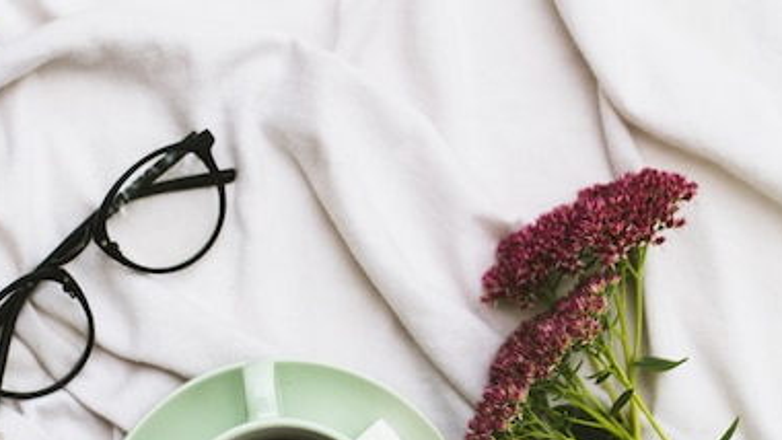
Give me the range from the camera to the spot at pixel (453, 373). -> Looking through the camera, the spot at pixel (453, 373) is about 704 mm away.
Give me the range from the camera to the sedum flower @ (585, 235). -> Looking through the camera, the sedum flower @ (585, 235) is about 659 mm away.
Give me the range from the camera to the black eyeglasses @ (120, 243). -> Looking through the camera, the black eyeglasses @ (120, 243) is about 726 mm away.
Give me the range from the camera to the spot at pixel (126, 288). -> Looking through the camera, the spot at pixel (126, 288) is about 717 mm away.
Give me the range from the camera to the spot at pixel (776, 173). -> Looking through the camera, the spot at pixel (776, 173) is about 693 mm away.
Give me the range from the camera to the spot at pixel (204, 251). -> Looking through the camera, the spot at pixel (204, 251) is about 721 mm away.
